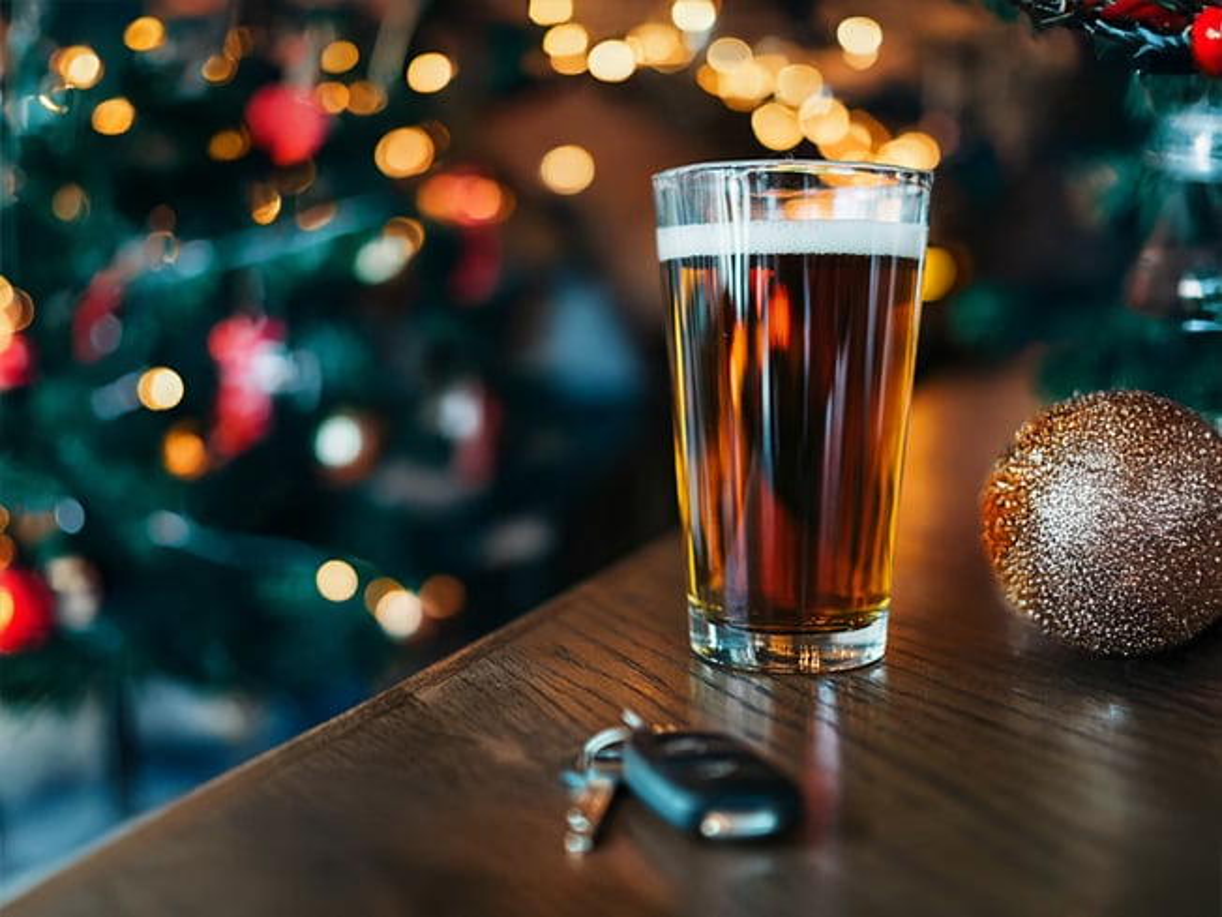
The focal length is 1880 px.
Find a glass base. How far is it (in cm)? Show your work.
Position in the image: (786, 646)
Endpoints: (692, 642), (885, 649)
Span in pixels = sqrt((885 - 692)^2 + (649 - 642)^2) = 193 px
Physical span: about 6.0 cm
Depth = focal length * physical span / span in pixels = 1880 * 6.0 / 193 = 58.4 cm
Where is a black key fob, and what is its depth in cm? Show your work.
Position in the image: (709, 784)
Endpoints: (625, 754), (799, 816)
Span in pixels = sqrt((799 - 625)^2 + (816 - 754)^2) = 185 px
Physical span: about 4.5 cm
Depth = focal length * physical span / span in pixels = 1880 * 4.5 / 185 = 45.7 cm
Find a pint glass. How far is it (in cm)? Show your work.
Position in the image: (789, 400)
Endpoints: (786, 670), (793, 164)
Span in pixels = sqrt((793 - 786)^2 + (670 - 164)^2) = 506 px
Physical span: about 15.8 cm
Depth = focal length * physical span / span in pixels = 1880 * 15.8 / 506 = 58.7 cm
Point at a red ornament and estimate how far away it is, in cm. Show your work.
Position in the image: (244, 381)
Endpoints: (235, 454), (252, 317)
Span in pixels = sqrt((252 - 235)^2 + (454 - 317)^2) = 138 px
Physical span: about 11.3 cm
Depth = focal length * physical span / span in pixels = 1880 * 11.3 / 138 = 153.9 cm
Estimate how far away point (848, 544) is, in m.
0.595
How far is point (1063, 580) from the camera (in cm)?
59.9
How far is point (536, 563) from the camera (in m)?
1.930
